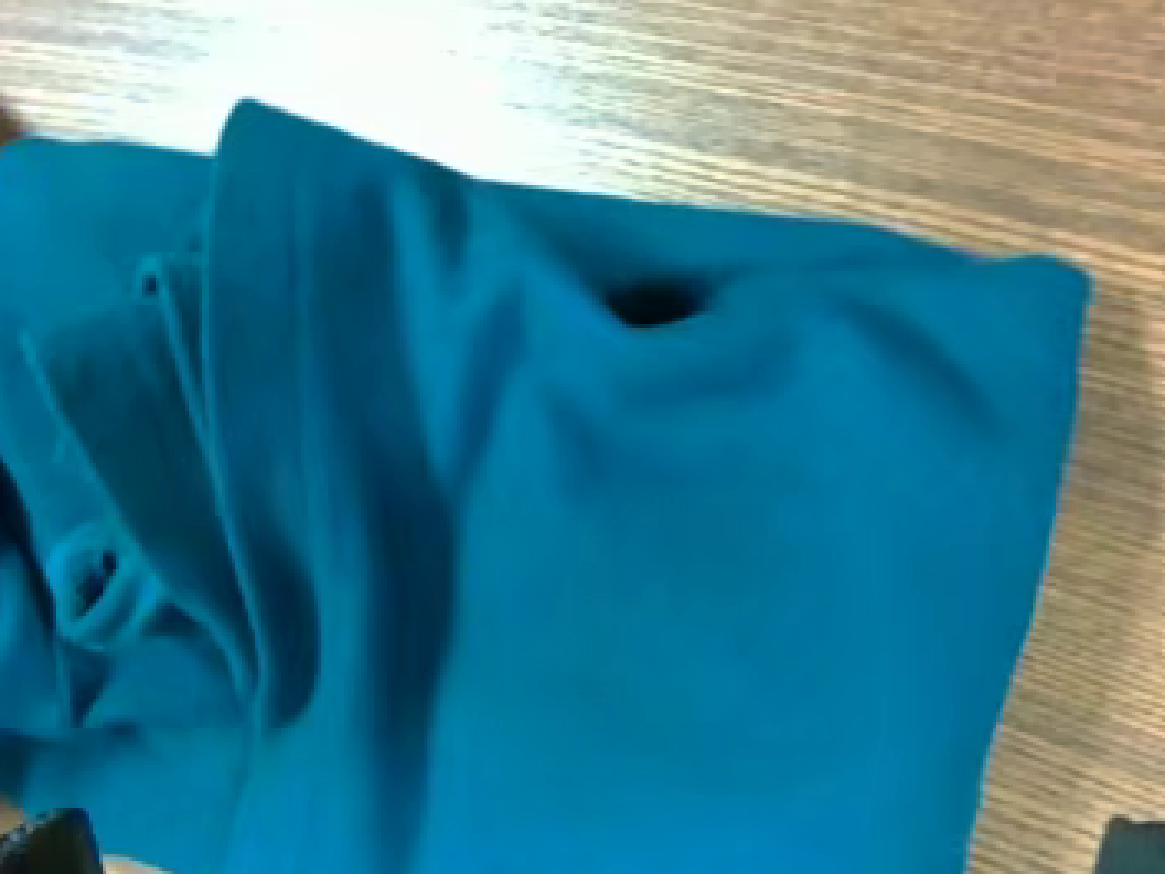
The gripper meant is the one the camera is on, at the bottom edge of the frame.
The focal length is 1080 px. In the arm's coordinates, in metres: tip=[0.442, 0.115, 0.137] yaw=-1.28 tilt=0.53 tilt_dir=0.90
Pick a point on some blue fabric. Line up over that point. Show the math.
Blue fabric: pixel (415, 524)
Going straight down, the gripper lands at: (815, 664)
Offset right in the picture ≈ -0.080 m
Offset up in the picture ≈ 0.025 m
Picture right, in the arm's axes = (cos(yaw), sin(yaw)) = (cos(-1.28), sin(-1.28)) = (0.287, -0.958)
Picture up, in the arm's axes = (-sin(yaw), cos(yaw)) = (0.958, 0.287)
Move = offset right × picture right + offset up × picture up = -0.080 × (0.287, -0.958) + 0.025 × (0.958, 0.287) = (0.001, 0.084) m
Target = tip + move = (0.442, 0.115) + (0.001, 0.084) = (0.443, 0.199) m
Length of the move = √(0.001² + 0.084²) = 0.084 m
Already lined up (within 0.02 m)? 0.084 ≥ 0.02, so no
